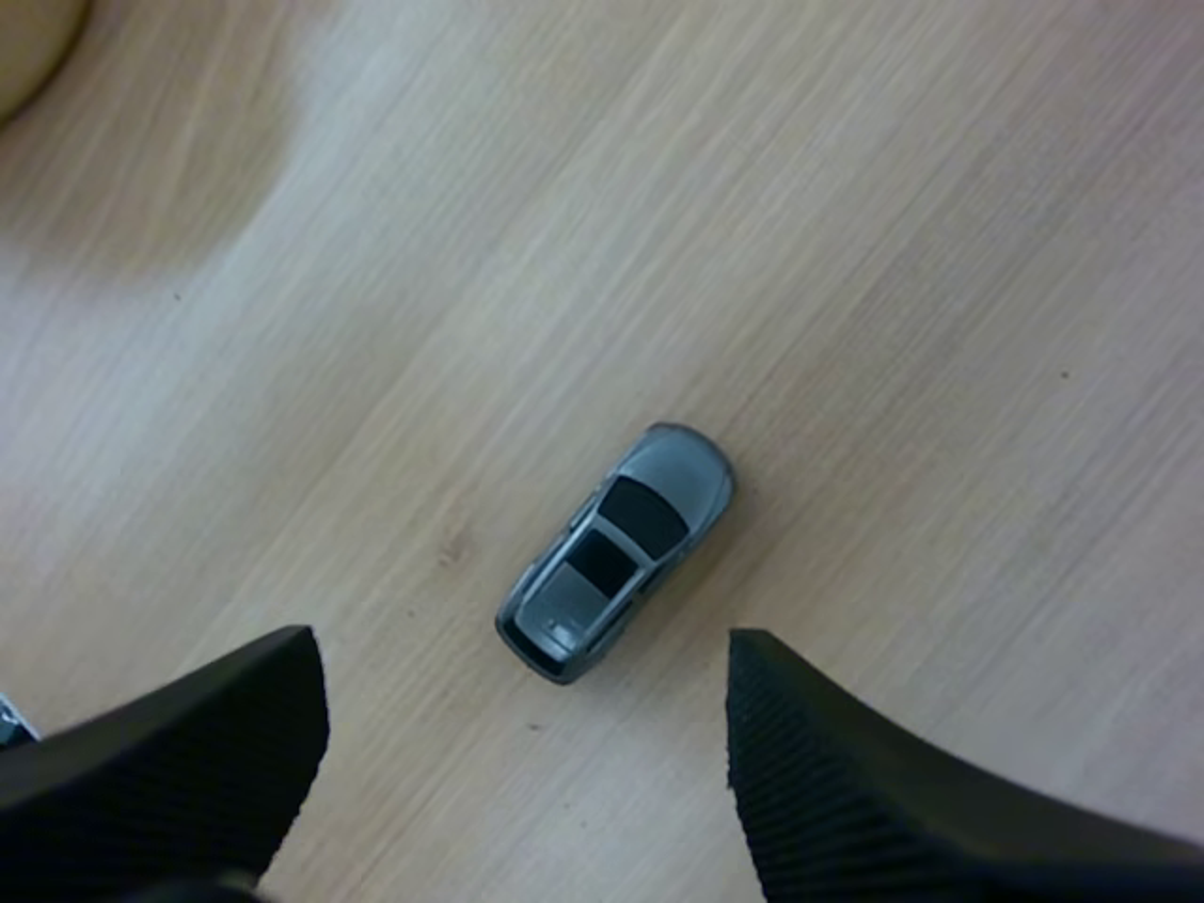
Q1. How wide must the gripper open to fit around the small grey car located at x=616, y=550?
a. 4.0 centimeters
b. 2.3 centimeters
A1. b. 2.3 centimeters

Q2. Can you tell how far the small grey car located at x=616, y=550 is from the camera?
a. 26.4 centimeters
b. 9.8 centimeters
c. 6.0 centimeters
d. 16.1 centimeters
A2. d. 16.1 centimeters

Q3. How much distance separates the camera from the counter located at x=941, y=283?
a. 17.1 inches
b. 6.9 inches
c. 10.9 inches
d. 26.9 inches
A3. b. 6.9 inches

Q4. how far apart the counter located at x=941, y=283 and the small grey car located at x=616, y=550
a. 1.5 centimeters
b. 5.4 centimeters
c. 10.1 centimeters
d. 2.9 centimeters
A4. c. 10.1 centimeters

